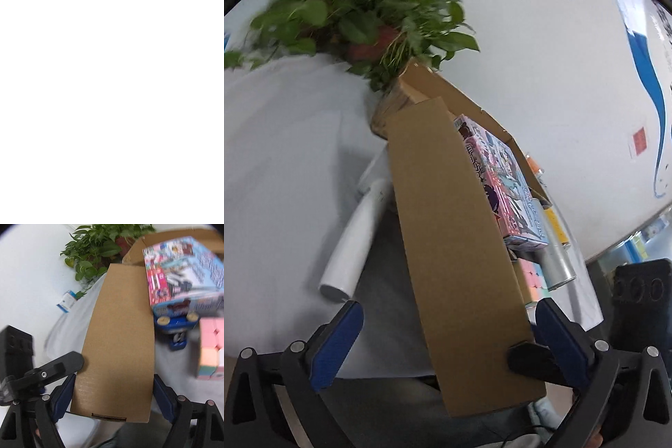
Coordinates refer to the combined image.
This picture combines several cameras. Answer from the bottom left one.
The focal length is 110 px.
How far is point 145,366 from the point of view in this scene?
0.100 metres

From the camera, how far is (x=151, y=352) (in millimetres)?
106

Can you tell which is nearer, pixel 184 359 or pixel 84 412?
pixel 84 412

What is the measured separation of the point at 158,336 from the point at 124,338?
93 millimetres

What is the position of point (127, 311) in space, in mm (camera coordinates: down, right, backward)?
(-29, 18, -129)

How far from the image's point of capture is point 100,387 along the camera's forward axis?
0.297ft

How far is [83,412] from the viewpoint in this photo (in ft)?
0.248

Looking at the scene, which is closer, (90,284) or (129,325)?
(129,325)

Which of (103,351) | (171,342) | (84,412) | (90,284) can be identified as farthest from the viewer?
(90,284)

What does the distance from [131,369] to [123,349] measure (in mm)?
21

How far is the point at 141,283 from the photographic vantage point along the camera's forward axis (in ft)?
0.503

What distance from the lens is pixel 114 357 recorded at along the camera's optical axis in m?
0.103

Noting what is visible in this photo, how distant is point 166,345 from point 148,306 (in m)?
0.074

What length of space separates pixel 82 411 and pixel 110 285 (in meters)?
0.156

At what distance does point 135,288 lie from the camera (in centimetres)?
14.7

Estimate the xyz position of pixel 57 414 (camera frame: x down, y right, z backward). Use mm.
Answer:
(53, -38, -57)

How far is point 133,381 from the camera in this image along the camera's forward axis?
0.307 ft
